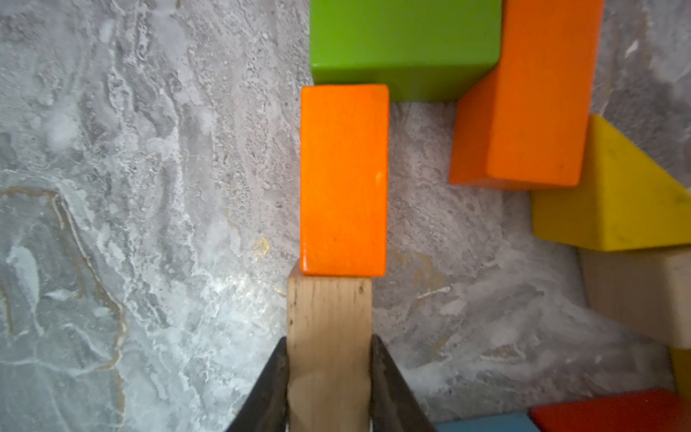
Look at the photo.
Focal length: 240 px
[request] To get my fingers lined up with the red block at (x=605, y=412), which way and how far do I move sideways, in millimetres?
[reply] right: 113
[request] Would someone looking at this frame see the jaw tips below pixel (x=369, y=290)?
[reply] Yes.
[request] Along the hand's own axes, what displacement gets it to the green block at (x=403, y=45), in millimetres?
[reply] right: 22; up: 98; forward: 27
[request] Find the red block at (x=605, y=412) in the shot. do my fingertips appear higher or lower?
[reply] Higher.
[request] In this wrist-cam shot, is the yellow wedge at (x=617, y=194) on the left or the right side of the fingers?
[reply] right
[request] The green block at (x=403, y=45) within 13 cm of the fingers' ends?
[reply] Yes.
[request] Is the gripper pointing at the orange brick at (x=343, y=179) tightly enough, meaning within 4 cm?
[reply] No.
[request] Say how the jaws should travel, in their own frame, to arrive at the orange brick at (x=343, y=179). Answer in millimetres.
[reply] right: 3; up: 61; forward: 13
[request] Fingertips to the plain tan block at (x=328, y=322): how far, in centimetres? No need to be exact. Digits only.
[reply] 2
